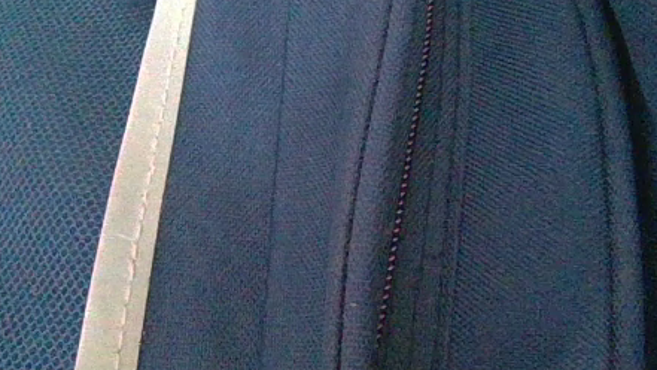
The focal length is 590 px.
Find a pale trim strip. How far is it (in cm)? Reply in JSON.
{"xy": [121, 285], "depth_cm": 11.3}
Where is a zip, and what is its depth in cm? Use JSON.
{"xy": [397, 226], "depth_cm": 9.3}
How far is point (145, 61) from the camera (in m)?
0.124
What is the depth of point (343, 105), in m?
0.105
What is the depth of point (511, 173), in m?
0.115
